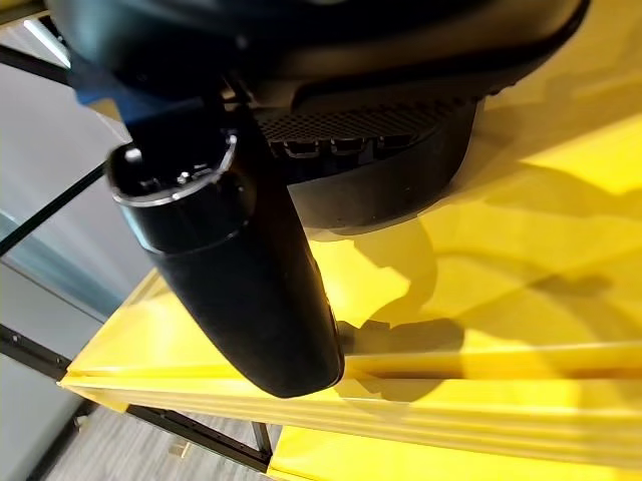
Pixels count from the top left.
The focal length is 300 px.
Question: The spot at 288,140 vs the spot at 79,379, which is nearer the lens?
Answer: the spot at 288,140

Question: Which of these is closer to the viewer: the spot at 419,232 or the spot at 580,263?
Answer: the spot at 580,263

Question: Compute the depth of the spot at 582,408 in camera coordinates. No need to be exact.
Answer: 3 inches

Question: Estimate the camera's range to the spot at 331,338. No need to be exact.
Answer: 3 inches

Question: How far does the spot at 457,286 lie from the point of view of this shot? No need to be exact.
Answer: 5 inches

